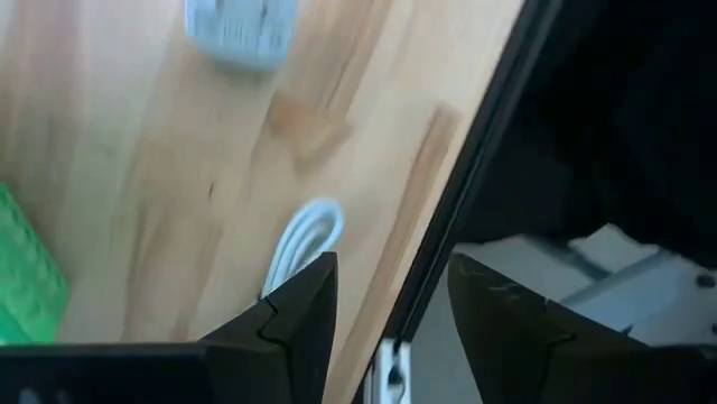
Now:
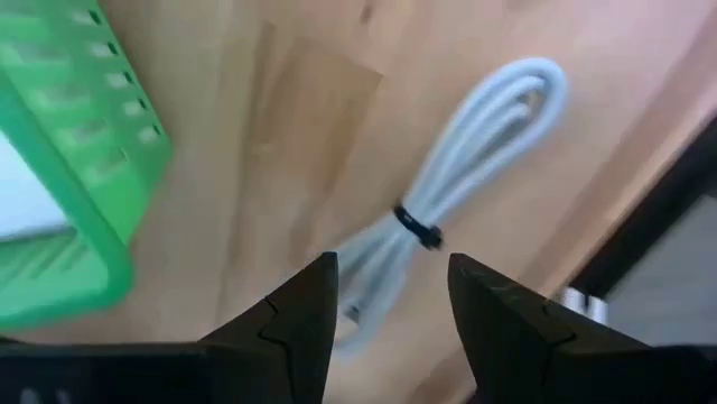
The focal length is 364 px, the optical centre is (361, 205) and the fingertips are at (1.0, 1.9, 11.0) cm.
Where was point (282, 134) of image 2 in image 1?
[158, 271]
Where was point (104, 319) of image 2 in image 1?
out of view
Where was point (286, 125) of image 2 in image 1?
[160, 265]
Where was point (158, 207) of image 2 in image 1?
[65, 331]
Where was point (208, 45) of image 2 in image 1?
[100, 221]
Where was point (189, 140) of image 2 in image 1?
[85, 285]
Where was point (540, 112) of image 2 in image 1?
[330, 233]
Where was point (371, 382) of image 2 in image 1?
out of view
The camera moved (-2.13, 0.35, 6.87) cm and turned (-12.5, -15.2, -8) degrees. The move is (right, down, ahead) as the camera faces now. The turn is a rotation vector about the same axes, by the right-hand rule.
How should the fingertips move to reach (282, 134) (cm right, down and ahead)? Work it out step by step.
Same point in image 1: (158, 271)
Lens distortion: small
With the camera's turn undone = (158, 271) rotated by (12.5, 15.2, 8) degrees = (271, 169)
Shift in y = 169 - 134 = 35 px
Pixels from centre = 169 - 205 = -36 px
Depth = (focal length * move down - pixels from centre * move ahead) / shift = (364 * 0.35 - (-36) * 6.87) / 35 = (127.4 - (-247.32)) / 35 = 374.72 / 35 = 10.7 cm
Right of the camera = (x - centre x) * depth / focal length = (282 - 361) * 10.7 / 364 = -2.3 cm
Down from the camera = (y - centre y) * depth / focal length = (134 - 205) * 10.7 / 364 = -2.1 cm
From the fingertips = (right, down, depth) - fingertips = (-2.3, -2.1, 10.7) - (1.0, 1.9, 11.0) = (-3.3, -4.0, -0.3) cm
Between the fingers? no
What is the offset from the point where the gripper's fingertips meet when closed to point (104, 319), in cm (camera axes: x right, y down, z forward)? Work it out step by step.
Same point in image 1: out of view, so can't triangulate
Depth ~ 14.5 cm
Right of the camera ~ -10.4 cm
Down from the camera ~ 4.6 cm
From the fingertips = (right, down, depth) - fingertips = (-10.4, 4.6, 14.5) - (1.0, 1.9, 11.0) = (-11.4, 2.7, 3.5) cm
Between the fingers? no
